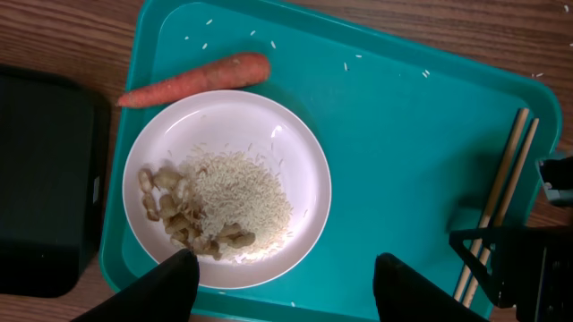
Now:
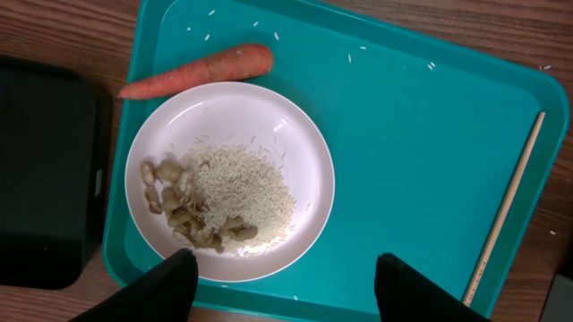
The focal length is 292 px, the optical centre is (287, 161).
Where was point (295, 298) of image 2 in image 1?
[293, 304]
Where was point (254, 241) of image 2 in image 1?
[252, 247]
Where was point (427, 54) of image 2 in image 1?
[420, 61]
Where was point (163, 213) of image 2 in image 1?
[160, 220]
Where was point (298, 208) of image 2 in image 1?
[295, 215]
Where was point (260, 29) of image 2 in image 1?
[257, 38]
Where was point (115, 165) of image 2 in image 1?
[112, 172]
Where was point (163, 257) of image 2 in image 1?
[159, 262]
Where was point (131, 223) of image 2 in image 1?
[128, 230]
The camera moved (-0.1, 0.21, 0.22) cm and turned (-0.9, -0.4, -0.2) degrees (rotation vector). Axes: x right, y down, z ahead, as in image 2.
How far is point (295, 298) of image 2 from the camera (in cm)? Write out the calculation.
Same point in image 1: (293, 304)
Lens distortion: small
With the camera's turn undone = (293, 304) rotated by (0.9, 0.4, 0.2) degrees = (294, 298)
Parallax in x = 294 − 295 = -1 px, too small to triangulate
Estimated depth ≈ 31.1 cm
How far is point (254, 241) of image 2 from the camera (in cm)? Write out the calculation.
Same point in image 1: (252, 247)
Lens distortion: small
With the camera's turn undone = (252, 247) rotated by (0.9, 0.4, 0.2) degrees = (254, 242)
Parallax in y = 242 − 241 = 1 px, too small to triangulate
Estimated depth ≈ 28.2 cm
